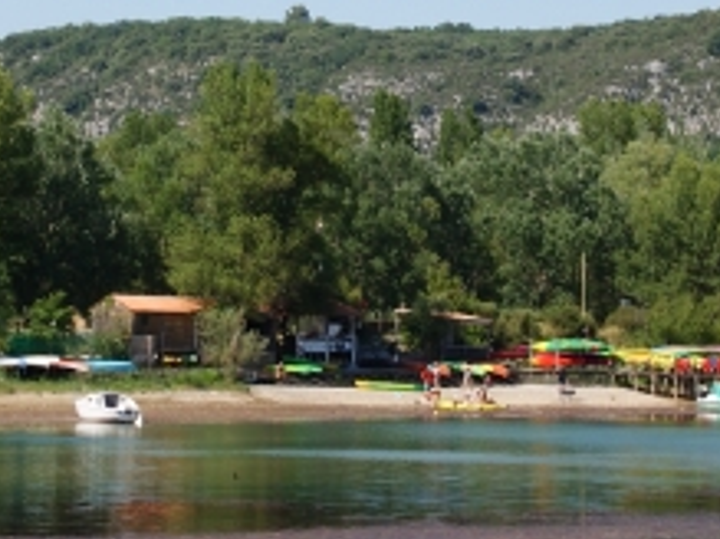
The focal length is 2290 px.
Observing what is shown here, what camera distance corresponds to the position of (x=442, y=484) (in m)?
57.9

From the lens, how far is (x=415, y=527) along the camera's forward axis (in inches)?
1834

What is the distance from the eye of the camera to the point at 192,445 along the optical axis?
7457 centimetres

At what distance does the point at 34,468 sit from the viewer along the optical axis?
6267 centimetres

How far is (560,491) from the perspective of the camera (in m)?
56.1

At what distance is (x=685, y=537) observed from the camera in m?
45.1

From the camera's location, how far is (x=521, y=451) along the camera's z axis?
7259cm

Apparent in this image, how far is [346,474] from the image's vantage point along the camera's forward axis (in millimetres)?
60871

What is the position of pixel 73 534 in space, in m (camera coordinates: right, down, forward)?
(-5.56, 5.13, 44.77)

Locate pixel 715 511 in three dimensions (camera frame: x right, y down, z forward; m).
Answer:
(7.78, 5.28, 50.82)

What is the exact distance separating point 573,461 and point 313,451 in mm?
8279

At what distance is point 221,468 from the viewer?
208 ft

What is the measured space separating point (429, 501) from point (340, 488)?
3.98 metres

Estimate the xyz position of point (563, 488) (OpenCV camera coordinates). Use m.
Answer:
(5.03, 5.38, 57.16)
